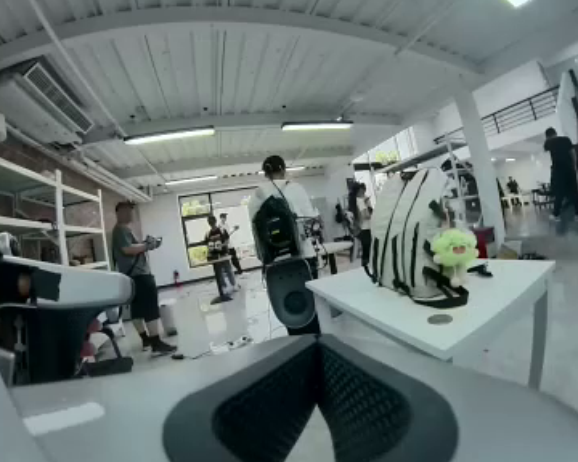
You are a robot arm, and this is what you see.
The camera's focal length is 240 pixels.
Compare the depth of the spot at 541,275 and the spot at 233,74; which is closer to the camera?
Comparing the spot at 541,275 and the spot at 233,74, the smaller distance from the camera belongs to the spot at 541,275.

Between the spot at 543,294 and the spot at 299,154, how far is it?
A straight line from the spot at 299,154 to the spot at 543,294 would be 4.70 m long.

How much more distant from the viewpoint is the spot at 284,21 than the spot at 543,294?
Measured from the camera, the spot at 284,21 sits behind the spot at 543,294 by 1.18 m.

